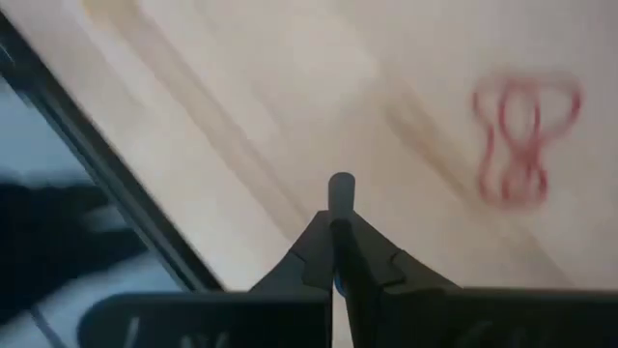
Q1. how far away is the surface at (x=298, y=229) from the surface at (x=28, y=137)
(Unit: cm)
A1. 24.4 centimetres

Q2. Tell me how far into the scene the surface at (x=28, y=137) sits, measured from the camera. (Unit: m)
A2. 0.261 metres

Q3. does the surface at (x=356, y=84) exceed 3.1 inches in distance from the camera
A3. yes

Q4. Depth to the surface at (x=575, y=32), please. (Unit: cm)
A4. 15.2 centimetres

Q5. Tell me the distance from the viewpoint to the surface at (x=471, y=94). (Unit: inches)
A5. 6.7 inches

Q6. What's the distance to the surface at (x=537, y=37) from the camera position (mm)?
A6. 157 millimetres

